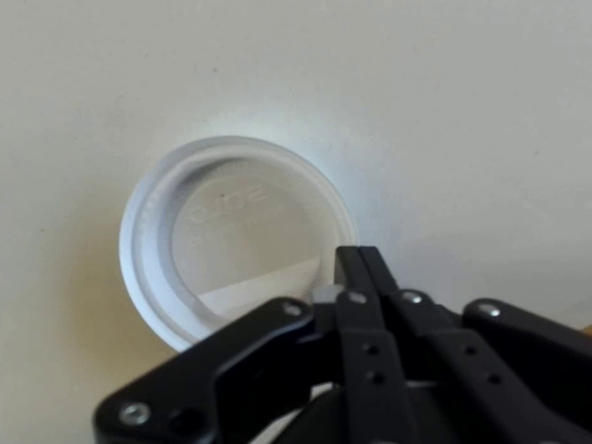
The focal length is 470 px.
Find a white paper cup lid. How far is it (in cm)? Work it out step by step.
Pixel: (235, 228)
Opposite edges: (122, 273), (332, 185)
Apparent size = sqrt((332 - 122)^2 + (273 - 185)^2) = 228 px
Physical size ≈ 9.6 cm
Distance from the camera = focal length * physical size / apparent size = 470 * 9.6 / 228 = 19.8 cm
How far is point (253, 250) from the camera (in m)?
0.20
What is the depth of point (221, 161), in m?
0.19
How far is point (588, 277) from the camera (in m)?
0.20
